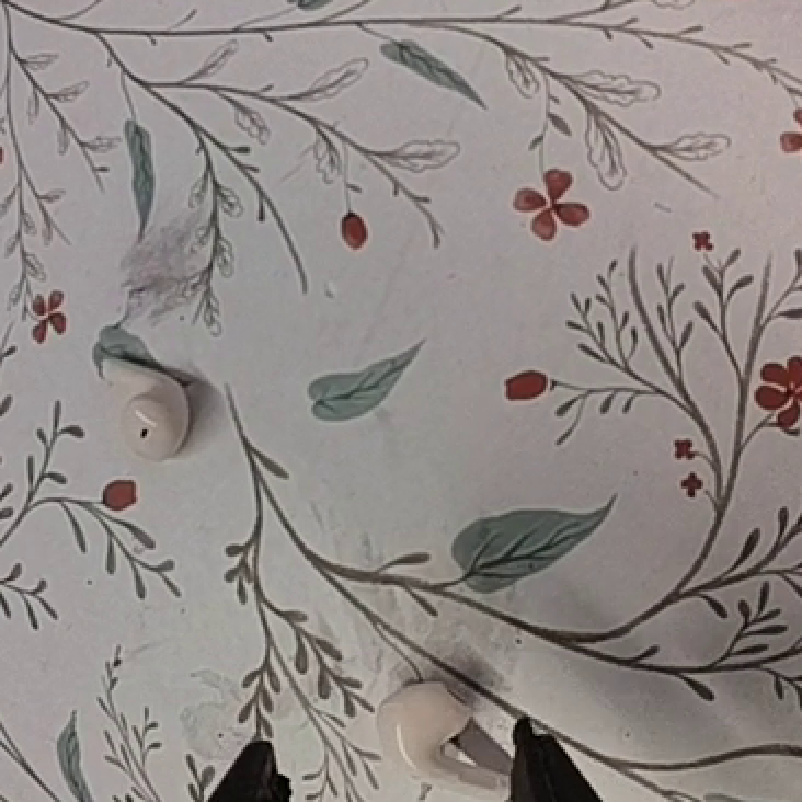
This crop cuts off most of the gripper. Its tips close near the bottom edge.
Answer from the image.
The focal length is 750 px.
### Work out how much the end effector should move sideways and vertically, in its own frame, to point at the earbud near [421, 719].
0.5 cm right and 2.5 cm down

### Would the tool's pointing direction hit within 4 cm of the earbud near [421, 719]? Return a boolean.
true

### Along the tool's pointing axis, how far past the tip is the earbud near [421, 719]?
3.0 cm

